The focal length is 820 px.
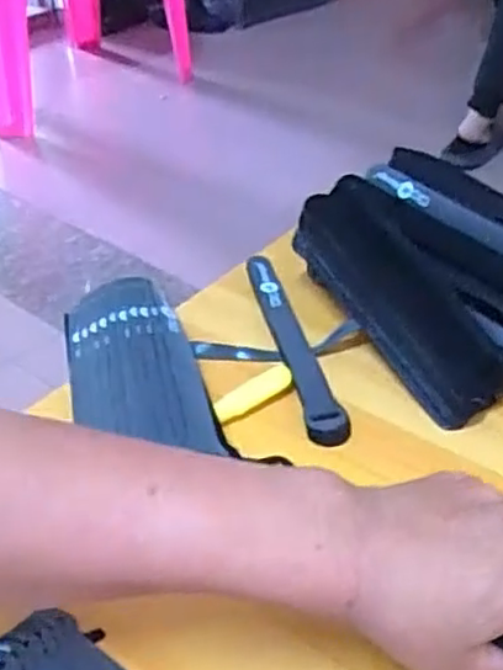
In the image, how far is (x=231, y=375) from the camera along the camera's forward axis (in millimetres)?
571

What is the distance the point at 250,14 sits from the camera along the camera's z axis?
100.93 inches

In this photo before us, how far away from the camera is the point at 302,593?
0.315m

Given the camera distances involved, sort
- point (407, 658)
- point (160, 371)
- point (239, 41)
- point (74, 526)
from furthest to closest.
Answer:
point (239, 41) > point (160, 371) > point (407, 658) > point (74, 526)

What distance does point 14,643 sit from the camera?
0.408 m

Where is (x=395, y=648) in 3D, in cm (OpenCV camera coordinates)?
(6.0, 13.1, 33.3)

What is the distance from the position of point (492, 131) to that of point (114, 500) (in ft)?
5.994

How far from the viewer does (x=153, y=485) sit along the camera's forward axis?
0.308m

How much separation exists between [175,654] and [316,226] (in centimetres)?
32.2

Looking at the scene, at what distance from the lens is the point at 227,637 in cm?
41.6

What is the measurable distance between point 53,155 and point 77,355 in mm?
1589

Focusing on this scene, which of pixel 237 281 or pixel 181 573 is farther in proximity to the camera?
pixel 237 281

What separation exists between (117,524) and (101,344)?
285 millimetres

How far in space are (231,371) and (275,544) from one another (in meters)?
0.275

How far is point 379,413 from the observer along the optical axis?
548 millimetres

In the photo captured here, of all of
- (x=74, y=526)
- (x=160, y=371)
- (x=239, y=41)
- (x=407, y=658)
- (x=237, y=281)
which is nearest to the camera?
(x=74, y=526)

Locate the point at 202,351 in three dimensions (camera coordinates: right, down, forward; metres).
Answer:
(-0.035, 0.012, 0.592)

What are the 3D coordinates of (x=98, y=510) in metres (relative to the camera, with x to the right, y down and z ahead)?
(-0.055, 0.063, 0.297)

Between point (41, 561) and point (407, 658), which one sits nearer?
point (41, 561)

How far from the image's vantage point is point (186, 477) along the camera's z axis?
316 mm

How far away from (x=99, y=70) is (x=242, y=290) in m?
1.851

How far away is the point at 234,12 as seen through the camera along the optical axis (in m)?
2.604

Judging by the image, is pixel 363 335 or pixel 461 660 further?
pixel 363 335
